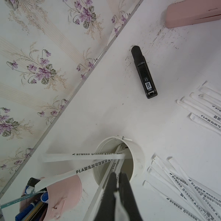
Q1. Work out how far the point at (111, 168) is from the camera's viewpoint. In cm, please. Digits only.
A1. 26.9

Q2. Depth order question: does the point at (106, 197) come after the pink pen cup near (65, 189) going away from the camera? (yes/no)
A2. No.

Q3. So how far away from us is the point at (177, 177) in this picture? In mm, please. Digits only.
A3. 281

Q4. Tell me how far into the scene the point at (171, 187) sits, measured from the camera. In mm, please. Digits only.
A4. 280

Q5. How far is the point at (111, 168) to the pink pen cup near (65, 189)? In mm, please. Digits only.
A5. 152

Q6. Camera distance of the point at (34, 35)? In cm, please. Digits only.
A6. 37.1

